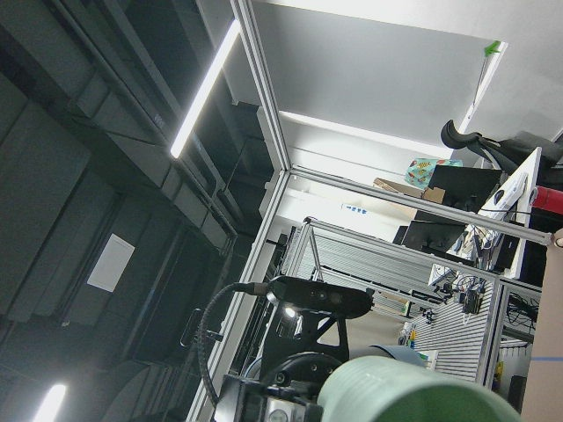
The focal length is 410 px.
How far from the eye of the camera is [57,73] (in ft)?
8.163

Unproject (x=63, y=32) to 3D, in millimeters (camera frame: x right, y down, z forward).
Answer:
(-1335, -1089, 2477)

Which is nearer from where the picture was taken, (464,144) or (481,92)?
(464,144)

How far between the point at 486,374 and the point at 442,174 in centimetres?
97.4

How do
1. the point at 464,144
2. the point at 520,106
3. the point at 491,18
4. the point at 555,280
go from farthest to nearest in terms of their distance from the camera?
the point at 520,106 > the point at 491,18 > the point at 464,144 > the point at 555,280

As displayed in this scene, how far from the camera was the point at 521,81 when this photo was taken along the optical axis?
3.316 m

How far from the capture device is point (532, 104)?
349.8 centimetres

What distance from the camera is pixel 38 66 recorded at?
2378 mm

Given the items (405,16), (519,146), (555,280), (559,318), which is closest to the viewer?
(559,318)

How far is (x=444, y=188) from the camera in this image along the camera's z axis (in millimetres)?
2192

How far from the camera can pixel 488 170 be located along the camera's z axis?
6.638ft

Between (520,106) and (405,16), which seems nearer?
(405,16)

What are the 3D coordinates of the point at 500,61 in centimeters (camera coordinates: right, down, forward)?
(172.6, -117.5, 319.9)

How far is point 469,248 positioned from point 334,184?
1.554m

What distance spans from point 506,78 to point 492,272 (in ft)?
6.776

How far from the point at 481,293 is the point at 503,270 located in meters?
0.156

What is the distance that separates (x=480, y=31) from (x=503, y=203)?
1486 mm

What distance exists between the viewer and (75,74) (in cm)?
262.3

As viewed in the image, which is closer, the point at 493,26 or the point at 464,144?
the point at 464,144

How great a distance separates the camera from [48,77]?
245.9cm

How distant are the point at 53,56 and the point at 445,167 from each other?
2.348 m

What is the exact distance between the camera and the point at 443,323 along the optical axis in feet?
8.566

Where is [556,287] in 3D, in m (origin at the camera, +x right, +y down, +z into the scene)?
(0.810, 0.231, 1.192)
